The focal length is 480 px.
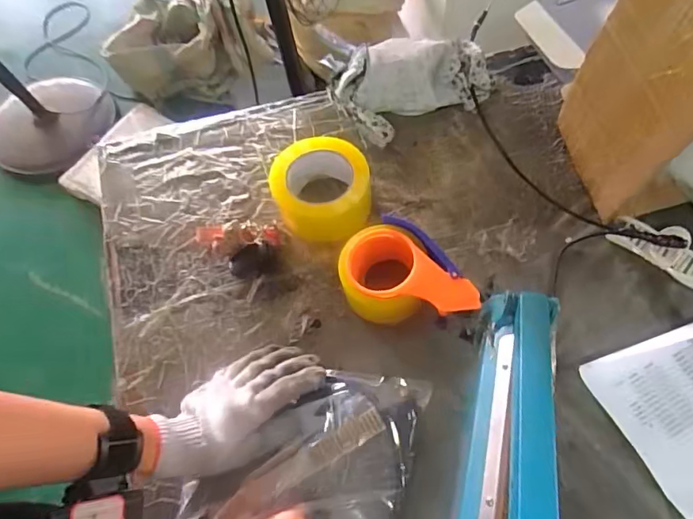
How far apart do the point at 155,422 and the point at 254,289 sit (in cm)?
18.3

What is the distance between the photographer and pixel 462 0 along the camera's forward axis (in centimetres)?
163.5

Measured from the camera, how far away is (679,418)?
1.526ft

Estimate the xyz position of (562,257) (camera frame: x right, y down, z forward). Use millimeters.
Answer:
(271, -2, 563)

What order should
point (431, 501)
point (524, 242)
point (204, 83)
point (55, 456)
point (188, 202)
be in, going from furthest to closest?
point (204, 83)
point (188, 202)
point (524, 242)
point (431, 501)
point (55, 456)

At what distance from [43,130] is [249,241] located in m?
1.400

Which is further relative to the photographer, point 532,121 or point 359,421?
point 532,121

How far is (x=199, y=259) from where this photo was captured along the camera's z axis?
616 mm

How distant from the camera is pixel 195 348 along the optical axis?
0.563m

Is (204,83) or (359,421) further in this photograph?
(204,83)

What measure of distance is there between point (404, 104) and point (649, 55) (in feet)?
1.028

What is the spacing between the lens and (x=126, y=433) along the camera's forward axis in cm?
42.5

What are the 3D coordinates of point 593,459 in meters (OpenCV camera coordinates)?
(0.260, 0.210, 0.462)

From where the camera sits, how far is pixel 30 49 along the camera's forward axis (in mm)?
1866

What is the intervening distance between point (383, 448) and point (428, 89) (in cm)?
47.6

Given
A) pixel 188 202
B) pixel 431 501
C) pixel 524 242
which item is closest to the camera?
pixel 431 501

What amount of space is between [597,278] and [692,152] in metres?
0.213

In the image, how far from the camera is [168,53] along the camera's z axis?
5.375 ft

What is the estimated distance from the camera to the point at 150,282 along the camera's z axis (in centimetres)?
60.6

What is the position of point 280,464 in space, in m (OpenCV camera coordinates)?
(-0.063, 0.206, 0.480)

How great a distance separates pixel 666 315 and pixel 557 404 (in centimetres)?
17.6

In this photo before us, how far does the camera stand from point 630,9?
44.6 cm

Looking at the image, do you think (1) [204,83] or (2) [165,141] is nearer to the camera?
(2) [165,141]
